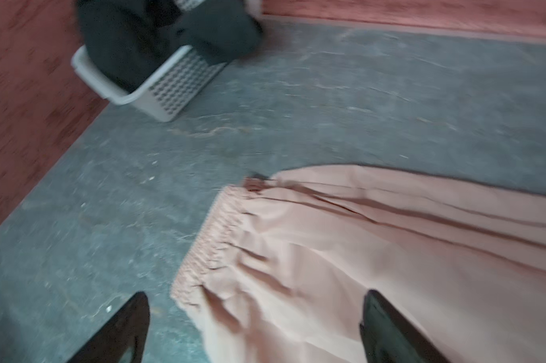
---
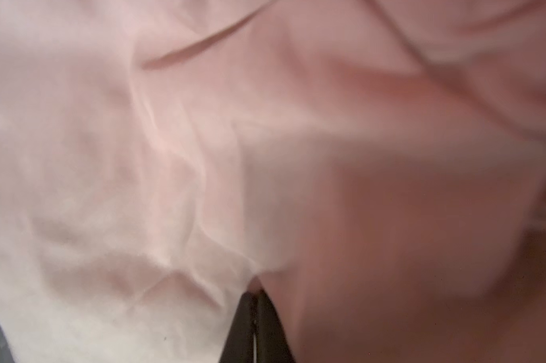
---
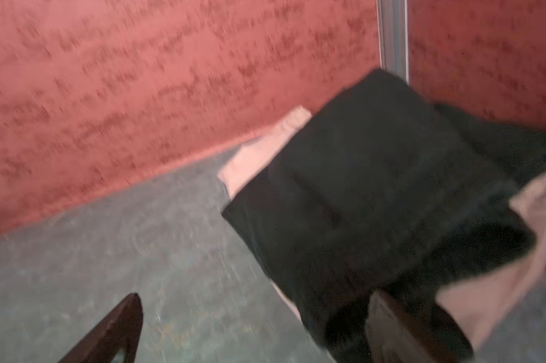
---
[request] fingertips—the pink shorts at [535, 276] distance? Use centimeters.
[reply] My estimate: 27.6 cm.
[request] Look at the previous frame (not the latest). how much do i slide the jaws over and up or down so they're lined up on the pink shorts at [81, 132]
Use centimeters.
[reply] Slide 6.8 cm left and 4.6 cm up.
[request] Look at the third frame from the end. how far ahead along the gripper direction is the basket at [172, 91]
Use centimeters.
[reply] 39.1 cm ahead.
